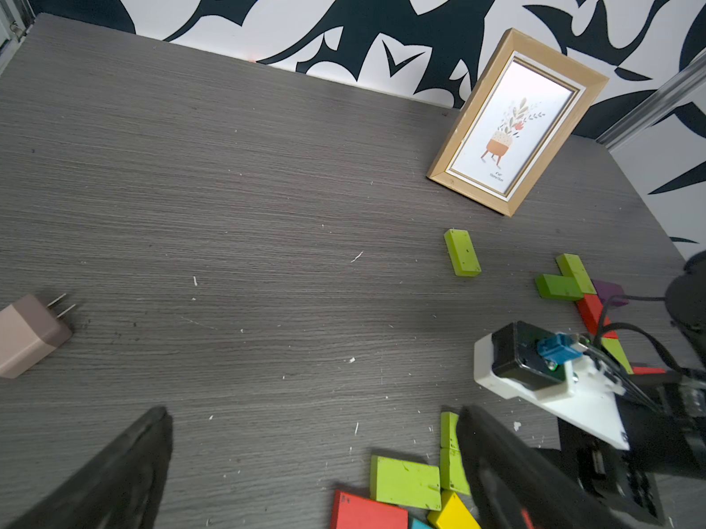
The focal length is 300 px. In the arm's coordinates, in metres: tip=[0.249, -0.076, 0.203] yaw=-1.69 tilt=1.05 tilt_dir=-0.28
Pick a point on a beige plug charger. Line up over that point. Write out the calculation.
Beige plug charger: pixel (24, 332)
Going straight down, the gripper lands at: (252, 445)
Error right in the image ≈ -0.179 m
Error up in the image ≈ 0.066 m
Image right, in the arm's axes = (cos(yaw), sin(yaw)) = (cos(-1.69), sin(-1.69)) = (-0.119, -0.993)
Image up, in the arm's axes = (-sin(yaw), cos(yaw)) = (0.993, -0.119)
Move = error right × image right + error up × image up = -0.179 × (-0.119, -0.993) + 0.066 × (0.993, -0.119) = (0.087, 0.170) m
Target = tip + move = (0.249, -0.076) + (0.087, 0.170) = (0.336, 0.094) m
Distance to move = √(0.087² + 0.170²) = 0.191 m
Already lined up (within 0.02 m)? 0.191 ≥ 0.02, so no
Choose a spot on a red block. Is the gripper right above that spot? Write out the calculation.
Red block: pixel (359, 515)
Going straight down, the gripper lands at: (252, 445)
Error right in the image ≈ 0.085 m
Error up in the image ≈ -0.045 m
Image right, in the arm's axes = (cos(yaw), sin(yaw)) = (cos(-1.69), sin(-1.69)) = (-0.119, -0.993)
Image up, in the arm's axes = (-sin(yaw), cos(yaw)) = (0.993, -0.119)
Move = error right × image right + error up × image up = 0.085 × (-0.119, -0.993) + (-0.045) × (0.993, -0.119) = (-0.055, -0.079) m
Target = tip + move = (0.249, -0.076) + (-0.055, -0.079) = (0.194, -0.155) m
Distance to move = √((-0.055)² + (-0.079)²) = 0.096 m
Lined up (within 0.02 m)? 0.096 ≥ 0.02, so no
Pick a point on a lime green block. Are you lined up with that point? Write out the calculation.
Lime green block: pixel (404, 482)
Going straight down, the gripper lands at: (252, 445)
Error right in the image ≈ 0.126 m
Error up in the image ≈ -0.026 m
Image right, in the arm's axes = (cos(yaw), sin(yaw)) = (cos(-1.69), sin(-1.69)) = (-0.119, -0.993)
Image up, in the arm's axes = (-sin(yaw), cos(yaw)) = (0.993, -0.119)
Move = error right × image right + error up × image up = 0.126 × (-0.119, -0.993) + (-0.026) × (0.993, -0.119) = (-0.041, -0.122) m
Target = tip + move = (0.249, -0.076) + (-0.041, -0.122) = (0.208, -0.198) m
Distance to move = √((-0.041)² + (-0.122)²) = 0.129 m
Lined up (within 0.02 m)? 0.129 ≥ 0.02, so no
